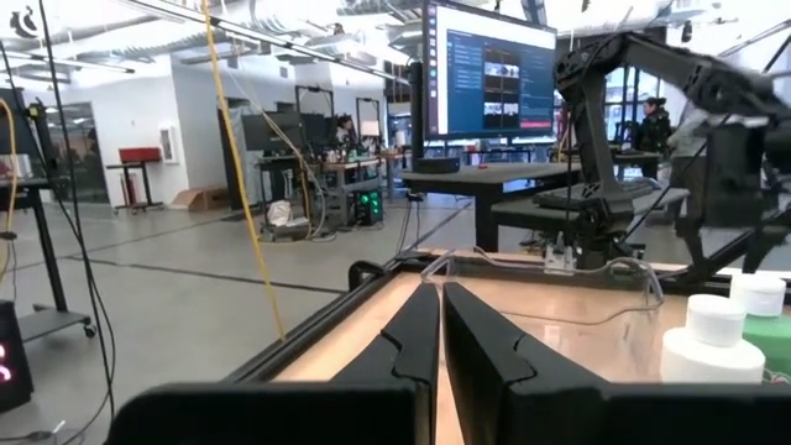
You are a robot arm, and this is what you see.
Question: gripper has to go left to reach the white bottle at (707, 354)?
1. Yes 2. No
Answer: 2. No

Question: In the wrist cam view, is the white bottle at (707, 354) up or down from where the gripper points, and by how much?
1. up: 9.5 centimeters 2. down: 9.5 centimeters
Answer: 2. down: 9.5 centimeters

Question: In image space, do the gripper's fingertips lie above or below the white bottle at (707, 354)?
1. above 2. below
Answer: 1. above

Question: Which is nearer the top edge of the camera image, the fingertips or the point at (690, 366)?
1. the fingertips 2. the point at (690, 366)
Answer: 1. the fingertips

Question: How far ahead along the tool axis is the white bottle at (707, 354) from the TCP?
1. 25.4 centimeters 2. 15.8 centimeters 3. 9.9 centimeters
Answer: 3. 9.9 centimeters

